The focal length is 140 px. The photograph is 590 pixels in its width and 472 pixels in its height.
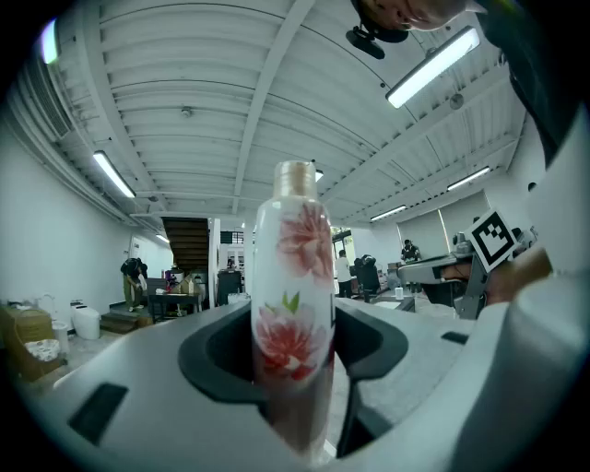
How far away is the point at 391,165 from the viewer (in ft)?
7.360

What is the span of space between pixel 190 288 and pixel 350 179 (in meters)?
4.069

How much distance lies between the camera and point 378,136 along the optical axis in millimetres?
1622

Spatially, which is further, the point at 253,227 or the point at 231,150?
the point at 253,227

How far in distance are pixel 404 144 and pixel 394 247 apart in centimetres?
495.0

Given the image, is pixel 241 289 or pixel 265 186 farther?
pixel 241 289

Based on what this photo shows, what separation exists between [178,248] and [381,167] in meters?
5.842

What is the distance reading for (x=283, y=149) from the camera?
6.097ft

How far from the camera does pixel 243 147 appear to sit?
1.532 metres

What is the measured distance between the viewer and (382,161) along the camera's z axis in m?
1.916

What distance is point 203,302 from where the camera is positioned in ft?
9.377

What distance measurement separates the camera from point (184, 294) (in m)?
2.335

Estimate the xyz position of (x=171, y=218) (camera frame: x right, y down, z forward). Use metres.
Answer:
(-3.465, -0.472, 3.177)

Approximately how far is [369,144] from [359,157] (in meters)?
0.300

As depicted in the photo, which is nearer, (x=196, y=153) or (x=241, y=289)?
(x=196, y=153)

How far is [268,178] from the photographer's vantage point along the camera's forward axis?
98.05 inches

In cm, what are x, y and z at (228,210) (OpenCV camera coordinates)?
(-172.2, -62.8, 339.9)
